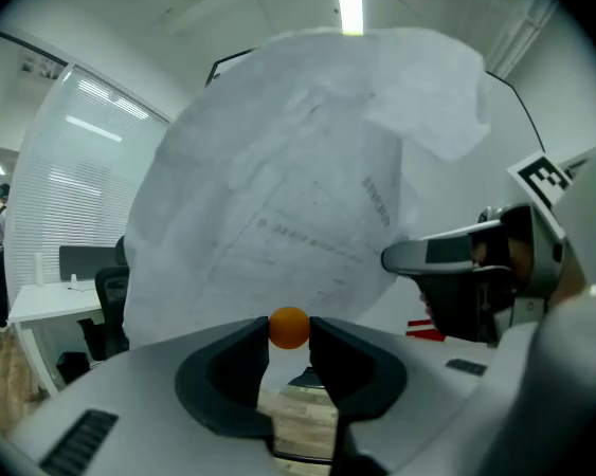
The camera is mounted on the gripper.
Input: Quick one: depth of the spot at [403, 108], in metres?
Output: 0.250
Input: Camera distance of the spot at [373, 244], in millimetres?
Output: 153
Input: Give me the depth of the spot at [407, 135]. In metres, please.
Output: 0.248
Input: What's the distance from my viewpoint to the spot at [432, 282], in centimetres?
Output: 11.7
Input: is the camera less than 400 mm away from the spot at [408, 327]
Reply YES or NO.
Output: YES.
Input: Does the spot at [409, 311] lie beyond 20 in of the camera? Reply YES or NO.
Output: NO.
